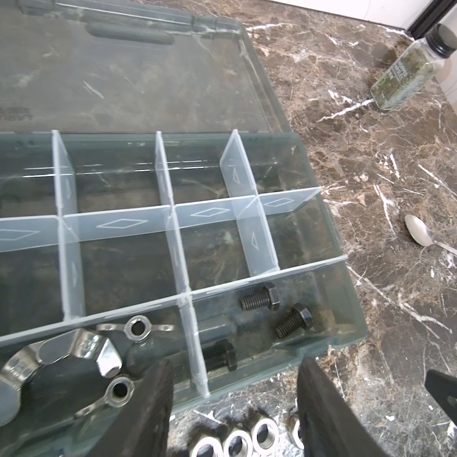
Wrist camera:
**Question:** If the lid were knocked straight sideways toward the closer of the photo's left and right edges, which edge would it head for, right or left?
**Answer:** left

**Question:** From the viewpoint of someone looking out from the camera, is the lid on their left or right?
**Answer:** left

